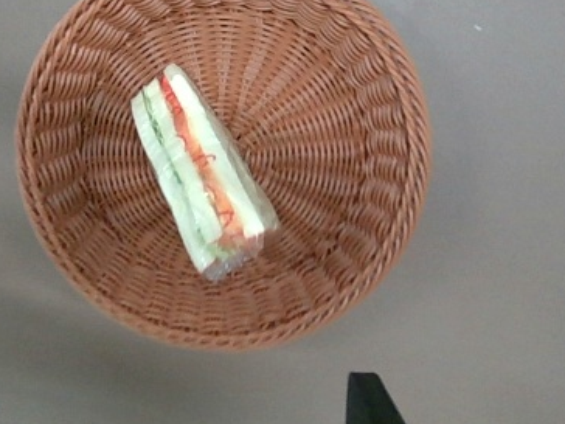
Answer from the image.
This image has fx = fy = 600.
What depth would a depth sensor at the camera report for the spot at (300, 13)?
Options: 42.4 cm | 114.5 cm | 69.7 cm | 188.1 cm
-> 42.4 cm
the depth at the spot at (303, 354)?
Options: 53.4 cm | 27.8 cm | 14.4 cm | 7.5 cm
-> 53.4 cm
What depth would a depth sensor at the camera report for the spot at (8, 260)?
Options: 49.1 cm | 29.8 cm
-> 49.1 cm
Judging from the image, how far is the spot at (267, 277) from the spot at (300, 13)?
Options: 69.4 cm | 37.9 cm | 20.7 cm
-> 20.7 cm
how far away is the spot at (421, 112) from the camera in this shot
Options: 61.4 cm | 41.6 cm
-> 41.6 cm
